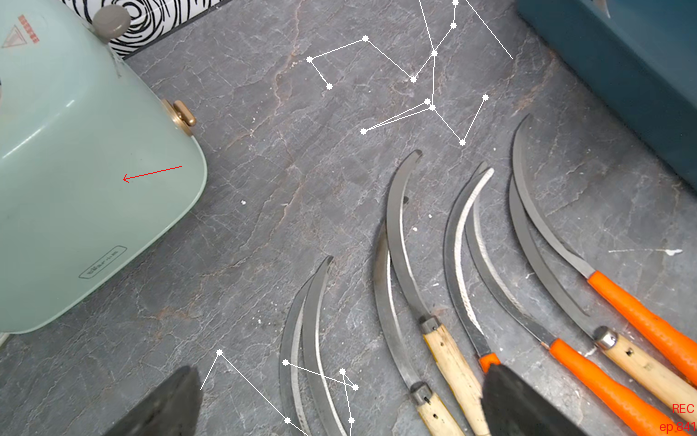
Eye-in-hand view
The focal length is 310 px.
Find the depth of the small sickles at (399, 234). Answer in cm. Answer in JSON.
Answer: {"value_cm": 30}
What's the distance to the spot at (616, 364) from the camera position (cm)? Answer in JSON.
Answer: {"value_cm": 28}
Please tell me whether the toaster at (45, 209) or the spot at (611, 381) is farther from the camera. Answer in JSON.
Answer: {"value": "spot at (611, 381)"}
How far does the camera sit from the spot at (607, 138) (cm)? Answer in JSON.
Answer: {"value_cm": 33}
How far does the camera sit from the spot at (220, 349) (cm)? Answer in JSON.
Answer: {"value_cm": 28}
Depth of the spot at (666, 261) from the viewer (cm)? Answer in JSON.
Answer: {"value_cm": 30}
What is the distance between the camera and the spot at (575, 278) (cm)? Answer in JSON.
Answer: {"value_cm": 30}
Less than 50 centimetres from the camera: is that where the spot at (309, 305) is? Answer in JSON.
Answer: {"value": true}
